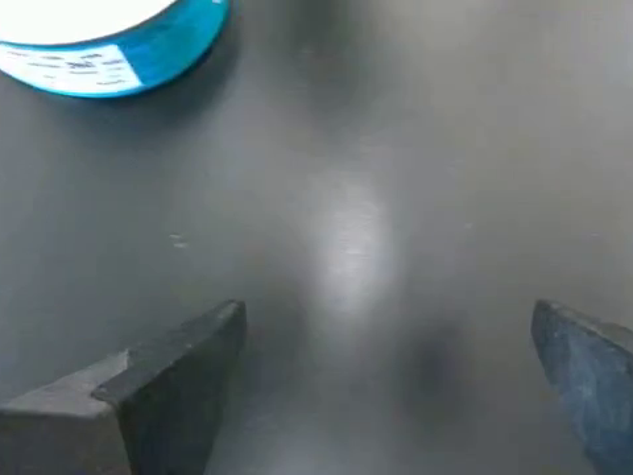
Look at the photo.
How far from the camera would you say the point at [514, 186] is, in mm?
148 mm.
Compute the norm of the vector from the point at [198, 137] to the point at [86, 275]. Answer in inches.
2.1 in.
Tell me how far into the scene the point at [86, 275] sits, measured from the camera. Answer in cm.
13.2 cm.
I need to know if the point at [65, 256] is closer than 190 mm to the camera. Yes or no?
Yes.
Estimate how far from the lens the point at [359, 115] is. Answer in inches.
5.8 in.
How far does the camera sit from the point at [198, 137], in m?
0.141 m.
